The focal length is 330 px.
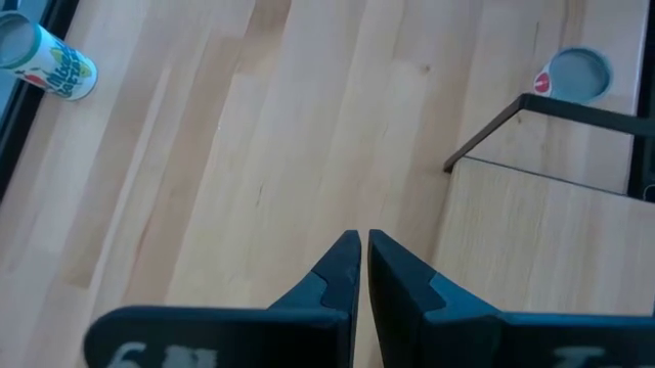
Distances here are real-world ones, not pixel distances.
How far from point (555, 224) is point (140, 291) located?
445 millimetres

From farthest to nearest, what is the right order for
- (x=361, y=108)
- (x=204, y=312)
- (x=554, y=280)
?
(x=361, y=108), (x=554, y=280), (x=204, y=312)

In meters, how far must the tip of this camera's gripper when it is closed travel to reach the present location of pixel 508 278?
0.261

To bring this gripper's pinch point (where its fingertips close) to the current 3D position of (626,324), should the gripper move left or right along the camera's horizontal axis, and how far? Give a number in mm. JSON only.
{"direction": "right", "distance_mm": 21}

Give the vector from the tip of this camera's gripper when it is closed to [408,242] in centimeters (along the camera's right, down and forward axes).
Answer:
(7.6, 4.3, 25.5)

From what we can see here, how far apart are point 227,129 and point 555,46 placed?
0.405 meters

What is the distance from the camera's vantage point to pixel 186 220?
387 mm

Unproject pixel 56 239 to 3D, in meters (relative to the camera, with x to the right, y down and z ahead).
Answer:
(-0.329, 0.064, 0.393)

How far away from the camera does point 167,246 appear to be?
38.3cm

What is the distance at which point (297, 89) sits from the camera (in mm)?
404

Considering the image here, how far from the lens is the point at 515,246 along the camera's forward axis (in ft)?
1.024

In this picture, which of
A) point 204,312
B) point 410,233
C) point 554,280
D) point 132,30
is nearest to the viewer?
point 204,312

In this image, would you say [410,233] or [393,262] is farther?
[410,233]

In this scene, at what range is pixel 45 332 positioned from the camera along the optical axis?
37.7 cm

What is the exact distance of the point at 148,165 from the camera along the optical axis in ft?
1.316

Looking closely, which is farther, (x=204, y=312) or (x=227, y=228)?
(x=227, y=228)

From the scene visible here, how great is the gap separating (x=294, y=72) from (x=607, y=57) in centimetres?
37.1

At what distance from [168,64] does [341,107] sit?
0.231 metres

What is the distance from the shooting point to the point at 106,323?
35mm

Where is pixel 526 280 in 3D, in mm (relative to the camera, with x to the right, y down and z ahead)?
(183, 88, 306)

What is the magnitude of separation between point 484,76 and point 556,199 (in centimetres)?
16.6

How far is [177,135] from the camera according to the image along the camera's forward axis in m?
0.405

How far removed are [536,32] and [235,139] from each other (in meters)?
0.386

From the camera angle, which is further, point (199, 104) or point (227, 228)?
point (199, 104)

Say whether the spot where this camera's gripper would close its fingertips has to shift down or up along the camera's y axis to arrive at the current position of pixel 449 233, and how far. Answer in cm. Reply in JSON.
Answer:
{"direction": "down", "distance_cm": 2.6}

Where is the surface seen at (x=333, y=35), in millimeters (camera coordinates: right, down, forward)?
(3, -190, 413)

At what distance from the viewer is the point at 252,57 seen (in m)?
0.415
